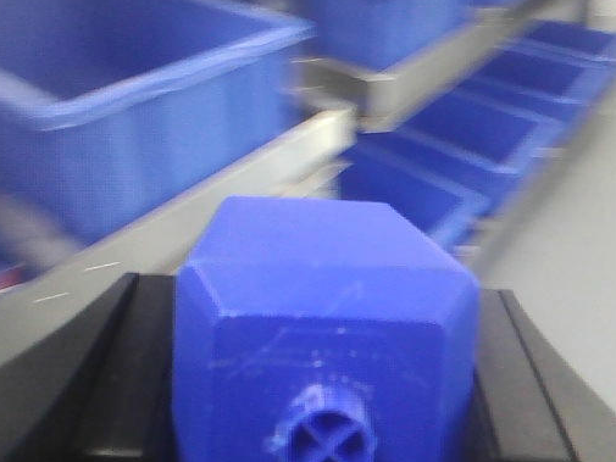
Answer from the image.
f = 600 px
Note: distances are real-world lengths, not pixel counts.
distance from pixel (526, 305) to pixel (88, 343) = 1642 mm.
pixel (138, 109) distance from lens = 604 mm.
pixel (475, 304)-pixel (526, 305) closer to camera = Pixel (475, 304).
